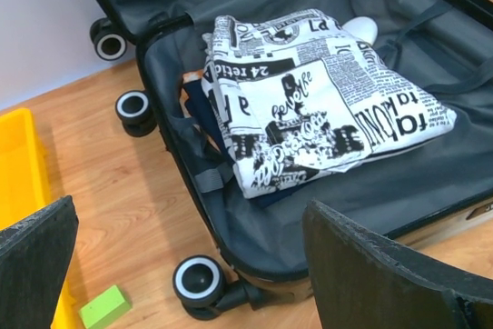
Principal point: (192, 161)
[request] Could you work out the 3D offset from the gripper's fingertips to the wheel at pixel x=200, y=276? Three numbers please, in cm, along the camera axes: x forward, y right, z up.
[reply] [25.1, 0.9, -10.0]
